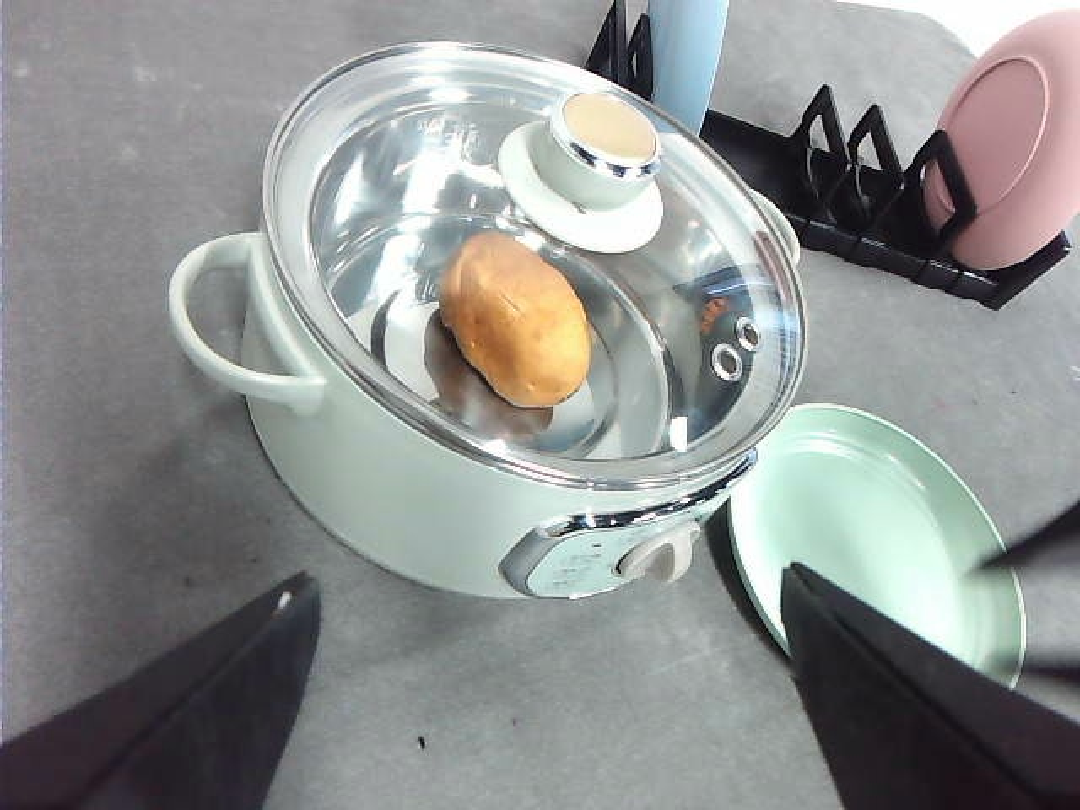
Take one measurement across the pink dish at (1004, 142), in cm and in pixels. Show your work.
Real span ≈ 18.6 cm
Edge pixels: (1001, 37), (1001, 267)
Apparent span = 267 - 37 = 230 px
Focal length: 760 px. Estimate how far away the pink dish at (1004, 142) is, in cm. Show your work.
Depth = focal length · real span / apparent span = 760 · 18.6 / 230 = 61.5 cm
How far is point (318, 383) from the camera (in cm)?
27.4
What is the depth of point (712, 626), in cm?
42.0
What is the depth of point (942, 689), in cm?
8.6
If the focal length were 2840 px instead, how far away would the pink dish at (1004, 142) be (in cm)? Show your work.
Depth = focal length · real span / apparent span = 2840 · 18.6 / 230 = 229.7 cm
